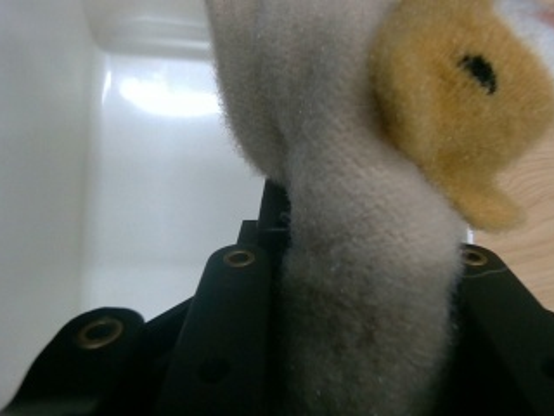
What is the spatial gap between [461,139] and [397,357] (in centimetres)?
3.9

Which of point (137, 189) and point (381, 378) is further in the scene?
point (137, 189)

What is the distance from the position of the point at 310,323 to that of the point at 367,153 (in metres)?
0.032

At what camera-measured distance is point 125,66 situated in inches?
9.63

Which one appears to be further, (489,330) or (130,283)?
(130,283)

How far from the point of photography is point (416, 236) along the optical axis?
0.063m

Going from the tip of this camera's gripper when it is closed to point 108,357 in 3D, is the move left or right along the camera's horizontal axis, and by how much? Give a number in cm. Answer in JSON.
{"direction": "left", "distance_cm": 3.9}

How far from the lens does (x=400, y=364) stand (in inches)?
2.47

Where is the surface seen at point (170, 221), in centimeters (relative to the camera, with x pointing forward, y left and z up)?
(24.2, 6.6, -0.8)

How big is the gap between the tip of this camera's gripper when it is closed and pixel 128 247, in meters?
0.168

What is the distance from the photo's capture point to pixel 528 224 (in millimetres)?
287

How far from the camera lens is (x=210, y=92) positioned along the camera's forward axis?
0.252 meters

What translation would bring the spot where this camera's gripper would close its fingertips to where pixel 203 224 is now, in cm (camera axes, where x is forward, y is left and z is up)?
(13.8, 6.0, -1.5)

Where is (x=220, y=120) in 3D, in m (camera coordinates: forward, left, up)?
(0.252, 0.037, 0.058)

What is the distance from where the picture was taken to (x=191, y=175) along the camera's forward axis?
246 millimetres

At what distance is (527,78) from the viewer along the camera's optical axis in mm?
58

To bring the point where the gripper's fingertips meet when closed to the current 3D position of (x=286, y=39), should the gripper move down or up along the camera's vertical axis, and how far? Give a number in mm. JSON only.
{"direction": "up", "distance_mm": 27}

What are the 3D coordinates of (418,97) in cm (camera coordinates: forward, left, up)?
(6.0, -2.3, 1.8)

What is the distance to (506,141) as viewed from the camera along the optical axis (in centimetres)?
6.2

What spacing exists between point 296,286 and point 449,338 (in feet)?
0.095

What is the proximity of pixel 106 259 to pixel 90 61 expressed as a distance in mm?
121

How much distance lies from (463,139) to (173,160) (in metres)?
0.208

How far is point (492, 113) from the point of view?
60 mm

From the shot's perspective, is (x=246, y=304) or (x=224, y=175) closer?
(x=246, y=304)

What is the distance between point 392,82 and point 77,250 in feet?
0.728
